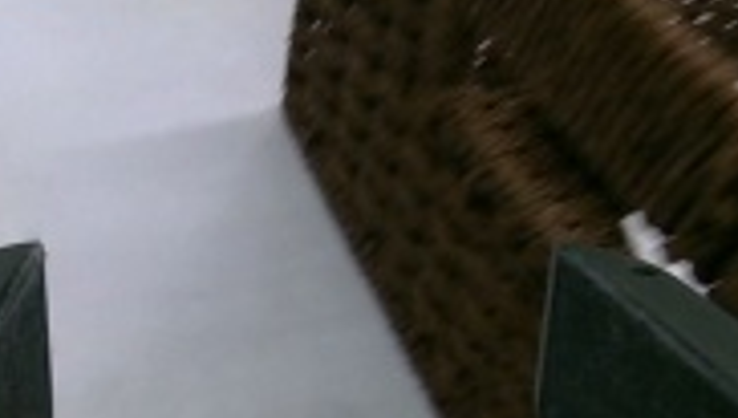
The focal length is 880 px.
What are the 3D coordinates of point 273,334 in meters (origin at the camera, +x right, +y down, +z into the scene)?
(-0.028, 0.036, 0.249)

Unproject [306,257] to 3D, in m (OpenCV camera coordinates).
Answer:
(-0.020, 0.015, 0.272)

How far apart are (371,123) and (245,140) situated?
0.220 feet

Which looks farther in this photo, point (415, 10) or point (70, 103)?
point (70, 103)

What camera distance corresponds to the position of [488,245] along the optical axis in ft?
0.682

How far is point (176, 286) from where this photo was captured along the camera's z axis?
0.255m

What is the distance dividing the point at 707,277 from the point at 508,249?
55 millimetres

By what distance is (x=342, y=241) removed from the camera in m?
0.279

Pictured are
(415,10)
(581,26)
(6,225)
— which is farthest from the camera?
(6,225)

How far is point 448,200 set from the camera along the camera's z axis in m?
0.221

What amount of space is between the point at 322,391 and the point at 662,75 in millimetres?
127

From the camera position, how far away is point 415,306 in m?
0.242

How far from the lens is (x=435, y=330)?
235 mm

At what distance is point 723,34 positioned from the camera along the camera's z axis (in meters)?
0.374

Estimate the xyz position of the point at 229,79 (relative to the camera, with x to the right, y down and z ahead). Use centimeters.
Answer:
(-5.3, -4.8, 32.6)

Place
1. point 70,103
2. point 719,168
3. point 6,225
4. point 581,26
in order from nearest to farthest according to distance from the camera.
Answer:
point 719,168, point 581,26, point 6,225, point 70,103

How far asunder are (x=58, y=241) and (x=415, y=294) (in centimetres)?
10.8

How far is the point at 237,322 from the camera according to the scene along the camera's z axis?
0.820 feet

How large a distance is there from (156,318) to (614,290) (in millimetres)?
175

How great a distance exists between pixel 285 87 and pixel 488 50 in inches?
4.55

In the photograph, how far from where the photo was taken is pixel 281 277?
0.869 feet

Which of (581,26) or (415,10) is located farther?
(415,10)

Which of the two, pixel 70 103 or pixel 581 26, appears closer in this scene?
pixel 581 26
